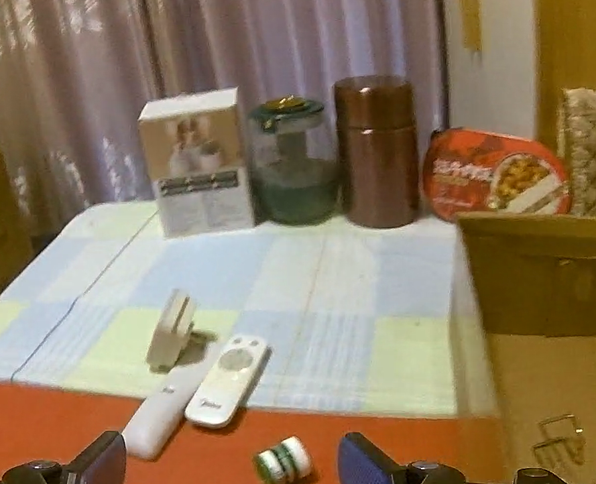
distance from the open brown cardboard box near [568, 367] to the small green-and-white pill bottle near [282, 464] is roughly 28.4 cm
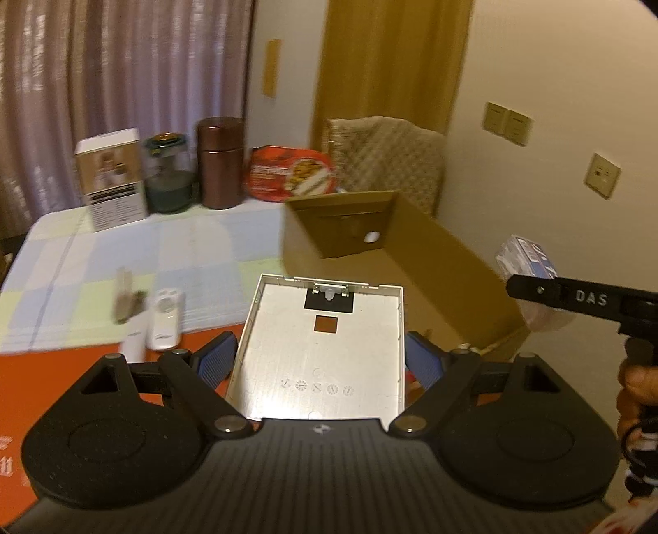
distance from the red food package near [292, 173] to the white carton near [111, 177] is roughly 40.3 cm
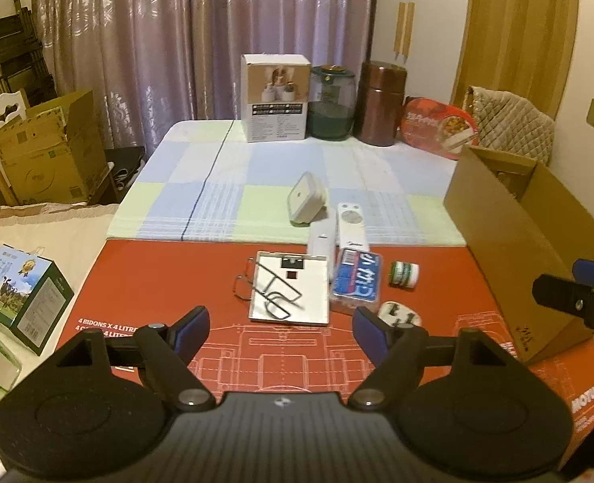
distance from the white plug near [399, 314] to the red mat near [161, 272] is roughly 29.9 cm
